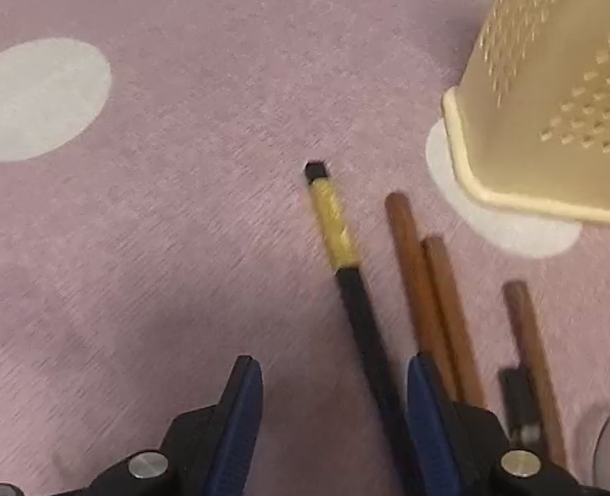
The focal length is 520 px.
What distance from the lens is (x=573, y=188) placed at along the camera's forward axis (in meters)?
0.173

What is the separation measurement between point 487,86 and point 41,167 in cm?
15.8

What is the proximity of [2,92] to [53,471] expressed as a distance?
146 mm

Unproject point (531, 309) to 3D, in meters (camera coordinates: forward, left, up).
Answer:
(0.155, -0.072, -0.020)

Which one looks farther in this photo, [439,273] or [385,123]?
[385,123]

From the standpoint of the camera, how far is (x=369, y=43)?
0.221 m

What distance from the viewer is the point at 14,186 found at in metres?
0.155

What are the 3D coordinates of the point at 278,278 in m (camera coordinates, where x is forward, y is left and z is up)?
(0.153, 0.008, -0.009)

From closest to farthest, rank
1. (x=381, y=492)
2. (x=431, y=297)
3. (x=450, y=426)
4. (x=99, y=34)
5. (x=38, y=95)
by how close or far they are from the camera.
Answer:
(x=450, y=426) → (x=381, y=492) → (x=431, y=297) → (x=38, y=95) → (x=99, y=34)

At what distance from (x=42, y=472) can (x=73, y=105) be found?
0.130m

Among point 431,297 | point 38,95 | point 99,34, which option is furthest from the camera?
point 99,34

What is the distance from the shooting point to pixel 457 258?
16.6cm

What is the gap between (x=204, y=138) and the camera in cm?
17.7

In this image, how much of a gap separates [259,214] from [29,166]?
8.3 centimetres

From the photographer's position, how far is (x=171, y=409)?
0.128 m

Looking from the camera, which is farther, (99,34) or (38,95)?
(99,34)

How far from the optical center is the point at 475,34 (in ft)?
0.791

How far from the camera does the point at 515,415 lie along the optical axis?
0.135 m

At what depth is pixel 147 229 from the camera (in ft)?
0.508

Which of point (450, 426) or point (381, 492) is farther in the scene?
point (381, 492)

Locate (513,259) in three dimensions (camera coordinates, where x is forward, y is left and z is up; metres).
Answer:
(0.169, -0.072, -0.004)

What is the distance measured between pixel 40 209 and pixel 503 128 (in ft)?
0.500

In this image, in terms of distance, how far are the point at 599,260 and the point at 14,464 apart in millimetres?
205
